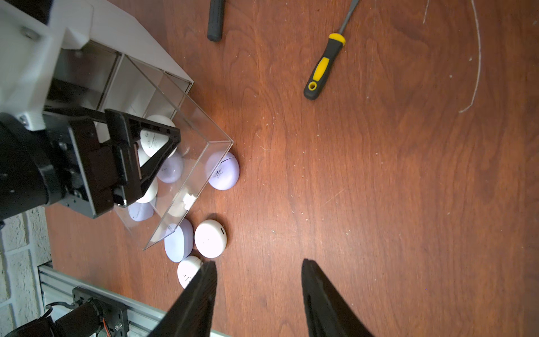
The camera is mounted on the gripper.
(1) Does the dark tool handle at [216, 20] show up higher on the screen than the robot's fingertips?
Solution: yes
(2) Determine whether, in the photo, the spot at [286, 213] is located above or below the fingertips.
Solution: above
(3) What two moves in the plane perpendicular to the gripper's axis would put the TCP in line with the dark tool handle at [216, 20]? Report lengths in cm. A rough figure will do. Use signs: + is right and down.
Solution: -6, -13
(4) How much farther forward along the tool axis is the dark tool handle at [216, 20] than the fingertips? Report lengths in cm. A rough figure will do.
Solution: 23
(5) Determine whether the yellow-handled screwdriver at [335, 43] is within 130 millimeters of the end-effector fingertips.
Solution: no
